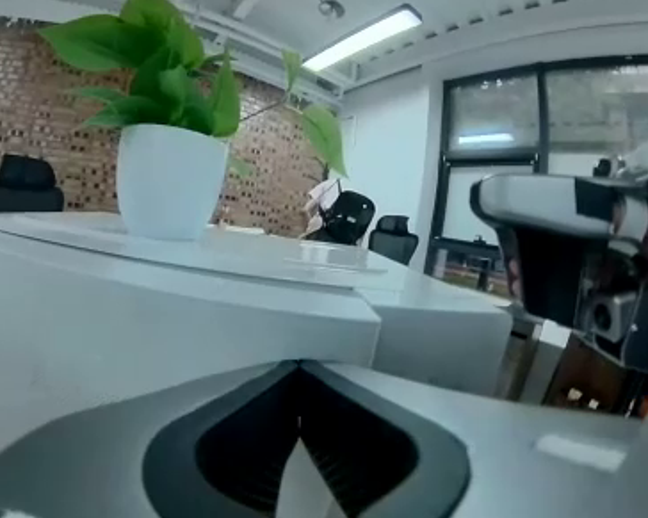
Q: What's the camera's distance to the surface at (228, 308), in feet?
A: 0.3
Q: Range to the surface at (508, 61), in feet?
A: 6.1
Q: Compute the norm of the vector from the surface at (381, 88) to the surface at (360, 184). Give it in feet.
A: 3.8
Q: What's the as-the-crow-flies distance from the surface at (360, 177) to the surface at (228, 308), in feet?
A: 10.2
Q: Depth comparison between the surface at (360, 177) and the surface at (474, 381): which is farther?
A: surface at (360, 177)
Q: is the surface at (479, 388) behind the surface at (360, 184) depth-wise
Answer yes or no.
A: no
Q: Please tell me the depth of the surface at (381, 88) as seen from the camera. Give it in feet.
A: 9.0
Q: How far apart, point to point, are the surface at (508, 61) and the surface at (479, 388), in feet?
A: 9.8
